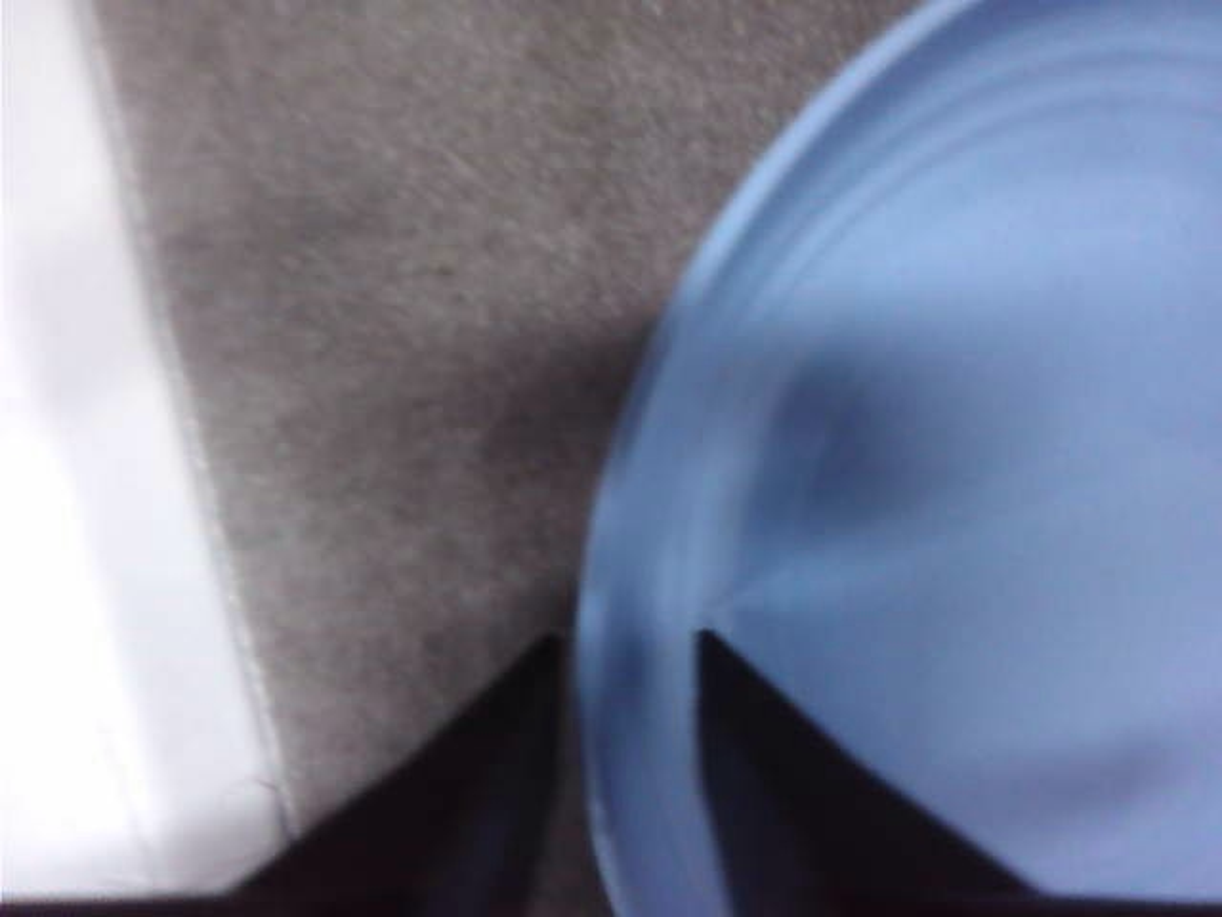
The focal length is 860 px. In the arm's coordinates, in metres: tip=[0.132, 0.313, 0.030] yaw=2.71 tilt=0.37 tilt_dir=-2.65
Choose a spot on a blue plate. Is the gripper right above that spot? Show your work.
Blue plate: at (913, 463)
Going straight down, the gripper lands at: (633, 662)
Error right in the image: about 0.043 m
Error up in the image: about 0.029 m
Image right, in the arm's axes = (cos(yaw), sin(yaw)) = (cos(2.71), sin(2.71)) = (-0.908, 0.418)
Image up, in the arm's axes = (-sin(yaw), cos(yaw)) = (-0.418, -0.908)
Move = error right * image right + error up * image up = 0.043 * (-0.908, 0.418) + 0.029 * (-0.418, -0.908) = (-0.051, -0.008) m
Target = tip + move = (0.132, 0.313) + (-0.051, -0.008) = (0.081, 0.305) m
Distance to move = sqrt((-0.051)^2 + (-0.008)^2) = 0.052 m
Lined up (within 0.02 m)? 0.052 >= 0.02, so no
